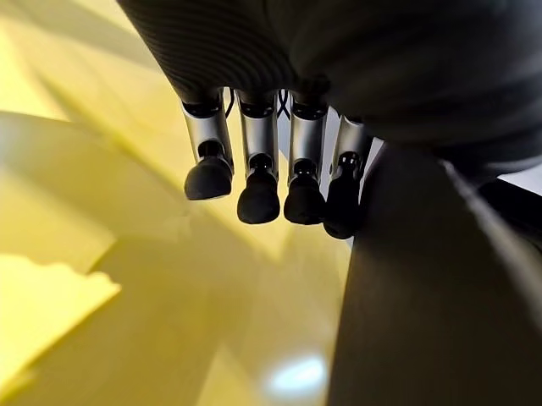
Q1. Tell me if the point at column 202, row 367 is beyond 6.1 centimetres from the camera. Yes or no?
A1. Yes

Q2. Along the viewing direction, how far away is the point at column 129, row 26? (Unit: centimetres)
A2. Approx. 20.9 centimetres

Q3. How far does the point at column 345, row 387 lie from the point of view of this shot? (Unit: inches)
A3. Approx. 2.9 inches

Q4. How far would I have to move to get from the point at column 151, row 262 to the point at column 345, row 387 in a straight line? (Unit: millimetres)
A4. Approx. 118 millimetres

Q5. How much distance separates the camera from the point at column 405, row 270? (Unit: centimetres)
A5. Approx. 7.0 centimetres

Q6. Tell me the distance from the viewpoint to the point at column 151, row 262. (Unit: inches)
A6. Approx. 5.9 inches

